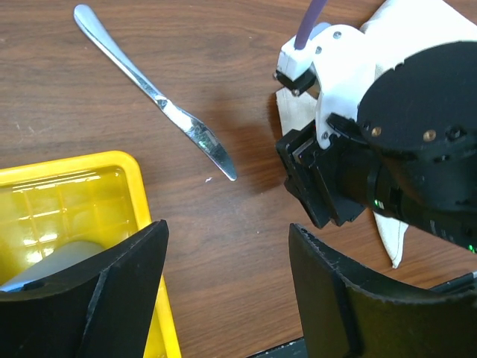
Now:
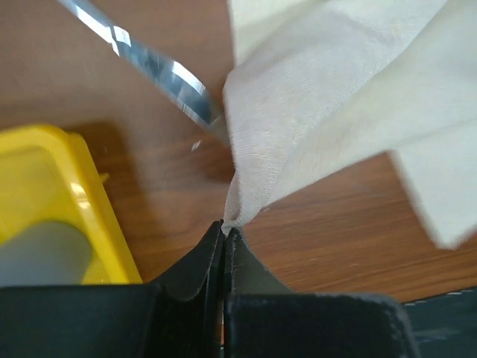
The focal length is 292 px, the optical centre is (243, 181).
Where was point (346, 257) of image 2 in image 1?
hidden
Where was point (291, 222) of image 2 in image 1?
[274, 242]
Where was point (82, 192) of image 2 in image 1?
[142, 201]
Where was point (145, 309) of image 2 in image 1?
on the gripper
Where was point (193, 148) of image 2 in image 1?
[206, 181]
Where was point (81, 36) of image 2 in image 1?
[134, 98]
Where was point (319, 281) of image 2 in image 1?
hidden
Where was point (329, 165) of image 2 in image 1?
hidden
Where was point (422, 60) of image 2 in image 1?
hidden
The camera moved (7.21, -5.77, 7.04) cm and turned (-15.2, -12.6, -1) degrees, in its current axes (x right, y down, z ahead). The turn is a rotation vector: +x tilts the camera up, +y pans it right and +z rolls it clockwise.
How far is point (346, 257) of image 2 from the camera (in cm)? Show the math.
Match in image 1: hidden, so can't triangulate
Depth ≈ 30.5 cm
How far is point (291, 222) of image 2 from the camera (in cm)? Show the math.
Match in image 1: (274, 242)
Lens distortion: small
With the camera's turn undone = (274, 242) rotated by (15.2, 12.6, 1) degrees = (340, 165)
Shift in y = 165 − 222 = -57 px
Pixels from centre = 165 − 181 = -16 px
Depth = (focal length × move down − pixels from centre × move ahead) ÷ shift = (292 × (-5.77) − (-16) × 7.04) ÷ (-57) = (-1684.84 − (-112.64)) ÷ (-57) = -1572.2 ÷ (-57) = 27.6 cm
